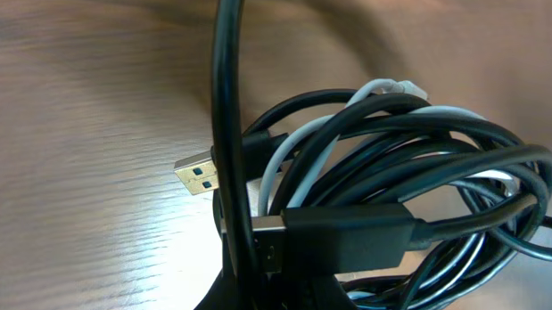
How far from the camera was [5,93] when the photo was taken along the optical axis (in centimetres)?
14.7

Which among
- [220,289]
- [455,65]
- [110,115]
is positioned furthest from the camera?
[455,65]

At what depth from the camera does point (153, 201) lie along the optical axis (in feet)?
0.573

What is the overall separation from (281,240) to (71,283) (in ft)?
0.541

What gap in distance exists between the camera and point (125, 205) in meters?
0.171

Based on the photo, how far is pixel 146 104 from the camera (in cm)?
16.5

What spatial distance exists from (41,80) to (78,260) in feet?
0.338

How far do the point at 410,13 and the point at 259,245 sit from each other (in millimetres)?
198

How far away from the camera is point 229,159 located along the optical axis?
0.065 metres

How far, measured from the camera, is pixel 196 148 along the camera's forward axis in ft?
0.579

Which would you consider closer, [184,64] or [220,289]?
[220,289]

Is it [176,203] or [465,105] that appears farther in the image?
[465,105]

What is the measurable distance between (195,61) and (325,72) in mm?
82

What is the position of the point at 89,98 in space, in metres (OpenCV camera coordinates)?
(-0.101, -0.031, 0.157)

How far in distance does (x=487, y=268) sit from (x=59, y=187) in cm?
22.2

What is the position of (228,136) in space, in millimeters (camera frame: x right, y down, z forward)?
(-10, -4, 64)

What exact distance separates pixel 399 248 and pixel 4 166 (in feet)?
0.632

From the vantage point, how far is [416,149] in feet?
0.338

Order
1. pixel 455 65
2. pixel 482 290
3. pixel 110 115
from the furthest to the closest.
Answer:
pixel 482 290 → pixel 455 65 → pixel 110 115

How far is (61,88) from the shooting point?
0.500 ft

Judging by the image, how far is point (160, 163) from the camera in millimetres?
172

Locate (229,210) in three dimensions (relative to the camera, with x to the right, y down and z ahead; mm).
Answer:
(-11, 13, 68)

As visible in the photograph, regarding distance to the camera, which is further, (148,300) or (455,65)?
(455,65)
